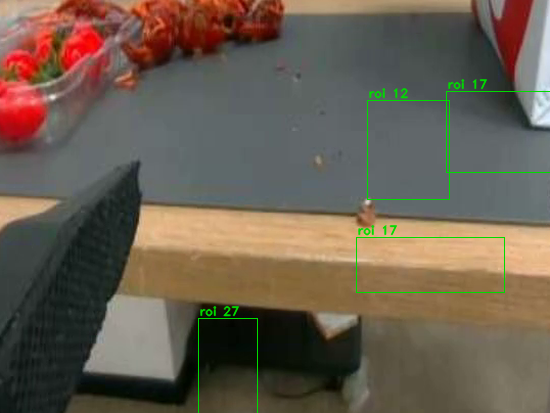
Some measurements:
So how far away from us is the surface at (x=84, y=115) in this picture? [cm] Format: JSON {"result_cm": 37}
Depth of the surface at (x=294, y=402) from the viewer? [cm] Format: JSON {"result_cm": 123}
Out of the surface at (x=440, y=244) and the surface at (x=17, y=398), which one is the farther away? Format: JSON {"result": "surface at (x=440, y=244)"}
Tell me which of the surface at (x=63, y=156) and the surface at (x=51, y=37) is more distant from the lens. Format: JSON {"result": "surface at (x=51, y=37)"}
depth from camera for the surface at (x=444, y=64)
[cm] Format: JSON {"result_cm": 41}
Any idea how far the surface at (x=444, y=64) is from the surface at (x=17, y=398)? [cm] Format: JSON {"result_cm": 40}
